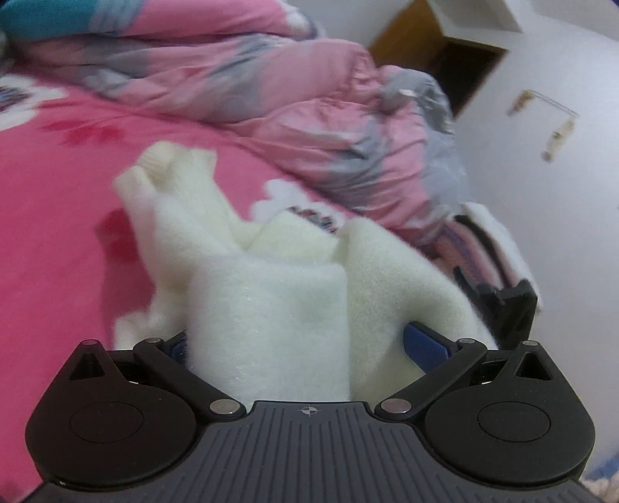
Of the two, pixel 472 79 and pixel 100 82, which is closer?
pixel 100 82

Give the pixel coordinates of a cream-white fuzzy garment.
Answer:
(267, 309)

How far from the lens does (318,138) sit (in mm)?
536

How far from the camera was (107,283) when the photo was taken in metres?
0.166

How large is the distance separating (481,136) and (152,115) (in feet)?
6.604

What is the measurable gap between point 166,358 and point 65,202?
21.2 centimetres

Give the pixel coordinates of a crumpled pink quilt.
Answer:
[309,101]

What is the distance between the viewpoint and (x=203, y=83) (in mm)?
420

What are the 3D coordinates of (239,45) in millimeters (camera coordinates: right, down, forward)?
(-142, -417, 458)

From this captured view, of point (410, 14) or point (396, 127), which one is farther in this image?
point (410, 14)

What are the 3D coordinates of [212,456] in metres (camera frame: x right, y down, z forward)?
(-0.019, 0.040, 0.045)

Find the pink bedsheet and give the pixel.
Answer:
(50, 216)

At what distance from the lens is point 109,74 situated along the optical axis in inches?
13.13

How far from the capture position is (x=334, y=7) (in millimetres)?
1702

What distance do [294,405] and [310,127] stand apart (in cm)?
56.7

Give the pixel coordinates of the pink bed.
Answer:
(50, 185)

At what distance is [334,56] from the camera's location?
0.581 metres

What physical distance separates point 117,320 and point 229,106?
454 mm

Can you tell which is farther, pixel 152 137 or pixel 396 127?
pixel 396 127

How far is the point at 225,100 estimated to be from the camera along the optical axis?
460 millimetres

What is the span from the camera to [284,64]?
50.5 cm
